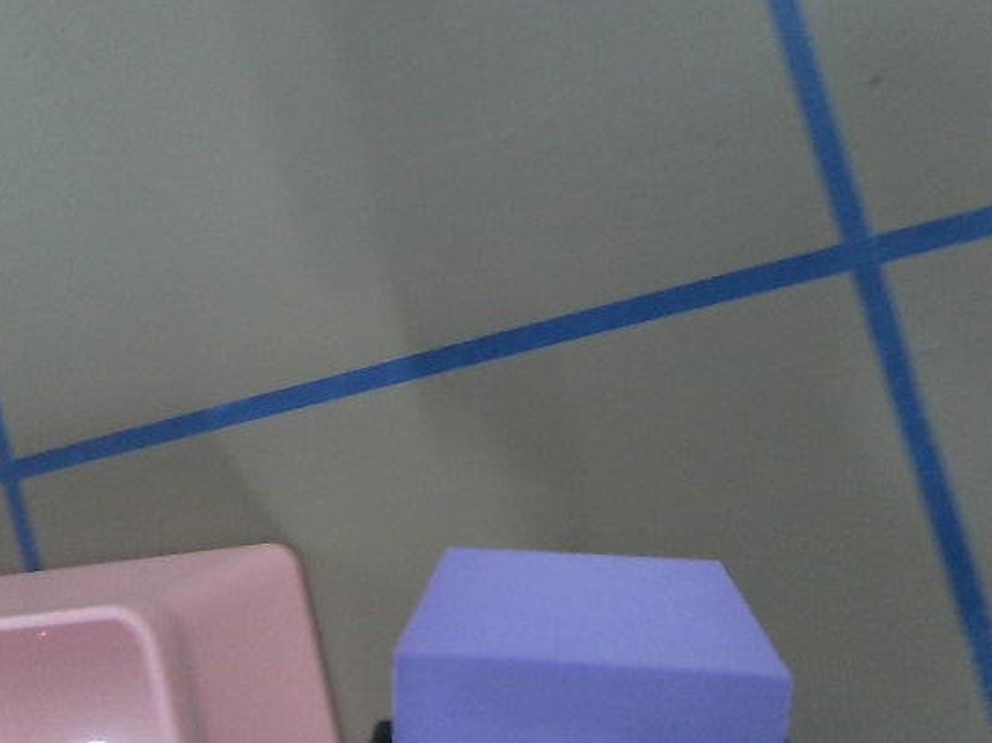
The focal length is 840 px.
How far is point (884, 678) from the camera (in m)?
0.29
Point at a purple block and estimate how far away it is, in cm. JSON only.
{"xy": [586, 641], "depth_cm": 12.6}
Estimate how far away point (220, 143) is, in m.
0.36
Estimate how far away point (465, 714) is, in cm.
12.1
